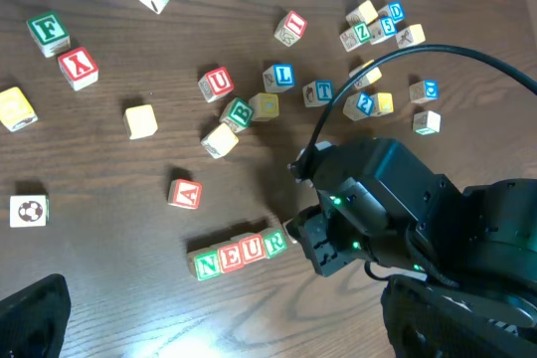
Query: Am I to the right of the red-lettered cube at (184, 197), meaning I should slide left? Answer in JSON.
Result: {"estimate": true}
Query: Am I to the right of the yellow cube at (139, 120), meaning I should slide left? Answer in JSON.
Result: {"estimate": true}
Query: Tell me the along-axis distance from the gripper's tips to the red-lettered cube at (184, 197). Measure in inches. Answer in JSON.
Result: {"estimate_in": 10}
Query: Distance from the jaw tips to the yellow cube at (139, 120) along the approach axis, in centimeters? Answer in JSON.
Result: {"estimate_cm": 28}
